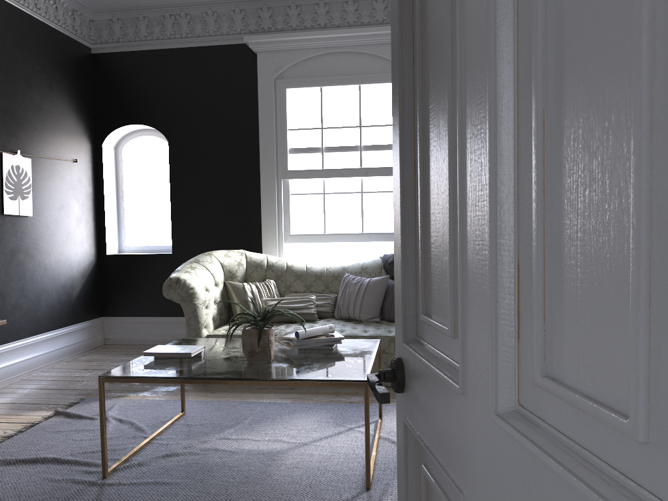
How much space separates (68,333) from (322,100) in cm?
377

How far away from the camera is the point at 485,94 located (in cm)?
77

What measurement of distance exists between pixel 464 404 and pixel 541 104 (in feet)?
1.51

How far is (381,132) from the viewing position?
6.34m

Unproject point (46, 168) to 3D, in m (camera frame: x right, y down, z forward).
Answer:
(-2.97, -0.97, 5.99)

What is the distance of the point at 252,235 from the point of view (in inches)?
264

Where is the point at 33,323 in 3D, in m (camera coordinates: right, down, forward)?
(-2.99, 0.61, 5.75)

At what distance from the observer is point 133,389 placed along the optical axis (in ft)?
16.1

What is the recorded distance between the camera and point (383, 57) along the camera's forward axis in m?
6.28

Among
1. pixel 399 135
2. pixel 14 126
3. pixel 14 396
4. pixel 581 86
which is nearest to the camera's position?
pixel 581 86

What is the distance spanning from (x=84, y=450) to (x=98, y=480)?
0.52 metres

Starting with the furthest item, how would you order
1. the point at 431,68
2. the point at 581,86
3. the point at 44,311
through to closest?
the point at 44,311 → the point at 431,68 → the point at 581,86

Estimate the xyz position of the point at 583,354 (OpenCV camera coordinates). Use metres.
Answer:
(0.25, 0.09, 0.59)

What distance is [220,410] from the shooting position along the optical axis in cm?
426

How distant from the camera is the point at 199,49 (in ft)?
21.8

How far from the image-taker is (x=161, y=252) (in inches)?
283

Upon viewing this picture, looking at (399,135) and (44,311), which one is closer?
(399,135)

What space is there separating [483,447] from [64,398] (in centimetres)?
464

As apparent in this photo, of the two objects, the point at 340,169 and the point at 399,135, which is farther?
the point at 340,169

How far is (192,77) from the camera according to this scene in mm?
6687

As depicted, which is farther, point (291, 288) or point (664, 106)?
point (291, 288)

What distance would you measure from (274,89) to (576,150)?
6210 mm

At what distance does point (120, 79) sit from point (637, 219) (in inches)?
284
